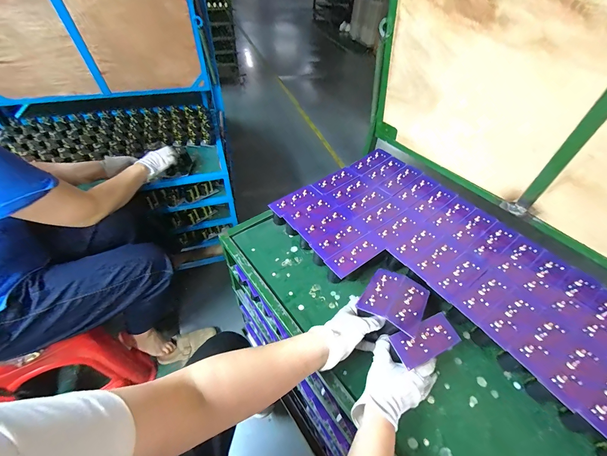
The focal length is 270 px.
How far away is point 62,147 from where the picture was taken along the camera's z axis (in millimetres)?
1039

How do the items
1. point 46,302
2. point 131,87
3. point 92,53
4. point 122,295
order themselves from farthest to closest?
point 131,87 → point 92,53 → point 122,295 → point 46,302

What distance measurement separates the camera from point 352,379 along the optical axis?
469 millimetres

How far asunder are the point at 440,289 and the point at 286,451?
0.794 m

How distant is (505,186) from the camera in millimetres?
593

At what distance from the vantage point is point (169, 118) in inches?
47.99

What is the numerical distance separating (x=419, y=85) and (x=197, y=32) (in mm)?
975

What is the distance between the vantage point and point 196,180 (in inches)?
39.96

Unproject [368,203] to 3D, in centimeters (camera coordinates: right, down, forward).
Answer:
(16.8, -6.3, 70.4)

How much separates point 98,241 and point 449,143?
47.85 inches

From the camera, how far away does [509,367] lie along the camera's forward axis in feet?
1.624

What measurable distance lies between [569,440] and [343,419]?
0.356 metres

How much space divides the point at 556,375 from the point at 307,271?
1.519 ft

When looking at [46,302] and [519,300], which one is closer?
[519,300]

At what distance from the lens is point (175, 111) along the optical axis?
1262 mm

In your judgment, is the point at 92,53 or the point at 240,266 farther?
the point at 92,53

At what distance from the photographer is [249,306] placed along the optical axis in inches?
30.79

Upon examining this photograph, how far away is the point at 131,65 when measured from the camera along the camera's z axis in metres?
1.122

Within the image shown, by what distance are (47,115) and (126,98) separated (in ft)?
1.124

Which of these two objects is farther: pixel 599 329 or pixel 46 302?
pixel 46 302

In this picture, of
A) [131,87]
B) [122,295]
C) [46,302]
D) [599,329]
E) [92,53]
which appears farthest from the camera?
[131,87]

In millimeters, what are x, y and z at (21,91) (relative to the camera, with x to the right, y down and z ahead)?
(-1129, -547, 1093)

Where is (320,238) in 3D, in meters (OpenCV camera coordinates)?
(0.038, 0.024, 0.614)
